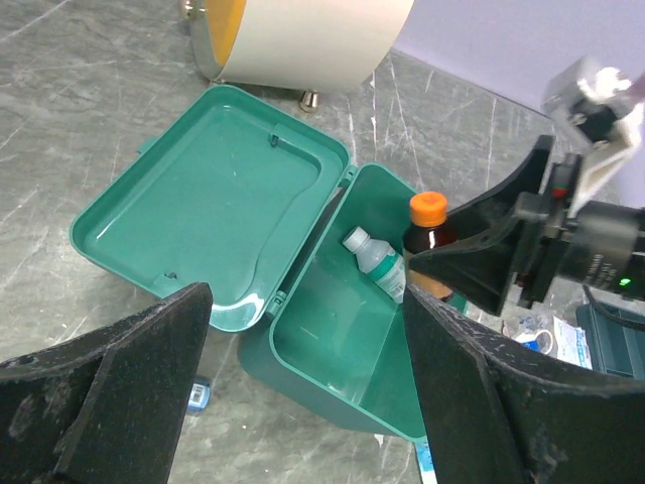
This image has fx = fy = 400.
Tell me which way, left or right, the TCP should go for the orange-capped brown bottle at 426,234.
right
The orange cap, left or right of the fingertips, and how much? A rough figure will do.
0.08 meters to the right
Where does the white bottle at 381,264 sit laterally compared with the fingertips? A rough figure will do.
0.06 meters to the right
How far forward is the white bottle at 381,264, measured from the fingertips along where the gripper points? A rough figure will do.
0.19 meters
Going 0.3 meters along the direction the fingers point: short of the orange cap still? Yes or no?
no
how far till the fingertips are even with the orange-capped brown bottle at 426,234
A rough figure will do.
0.13 meters
